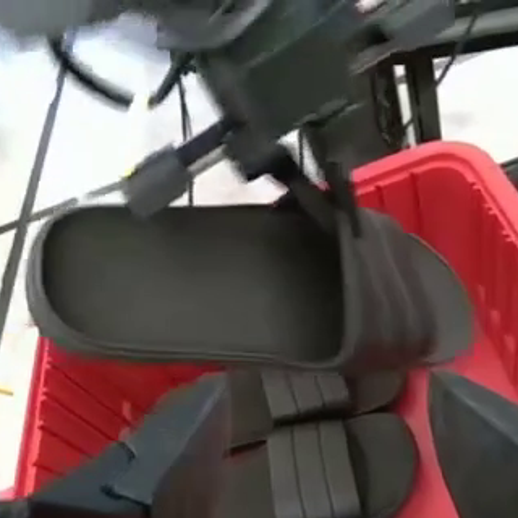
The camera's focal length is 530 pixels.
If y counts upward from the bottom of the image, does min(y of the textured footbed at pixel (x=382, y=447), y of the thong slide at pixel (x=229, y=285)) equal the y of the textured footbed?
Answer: yes
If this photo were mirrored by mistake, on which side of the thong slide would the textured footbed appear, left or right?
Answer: left
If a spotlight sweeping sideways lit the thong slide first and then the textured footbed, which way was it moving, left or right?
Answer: right
